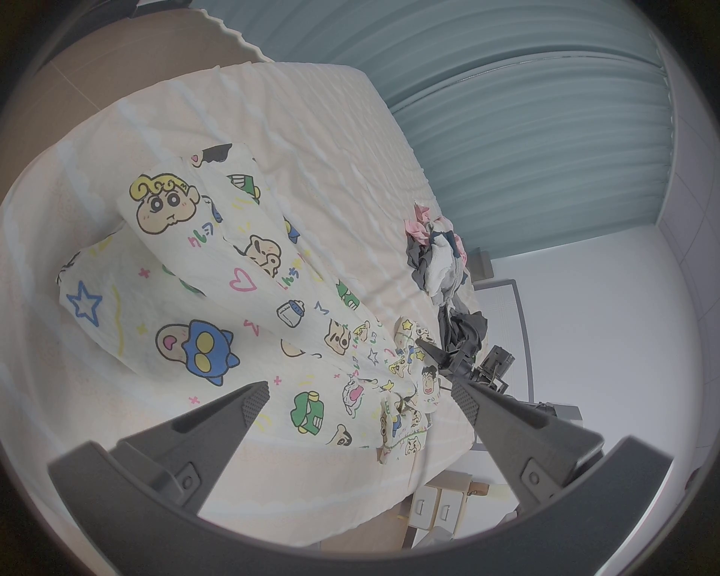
Guess how far pixel <365, 186> is from the lens. Measure in centimeters. A rough figure will do. Format: JSON

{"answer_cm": 39}

Who's farther from the camera here, pixel <478, 395> or pixel <509, 159>? Format: JSON

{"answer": "pixel <509, 159>"}

Pixel <236, 415> — depth (centimeters)? A rough figure will do. Format: JSON

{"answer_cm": 6}

Estimate the true distance between pixel <236, 415> and pixel <381, 373>. Measure in centimeters. A rough figure will do. Format: JSON

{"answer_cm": 23}

What is the distance between the camera and pixel <240, 337> (centimeters)? A rough figure will do. Format: JSON

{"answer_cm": 13}

Estimate the camera's range to pixel <381, 373>. Measure in centimeters. A rough figure will do. Format: JSON

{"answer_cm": 27}

What distance separates pixel <505, 273> from the camera (centimeters)? A rough figure will do. Format: JSON

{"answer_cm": 170}

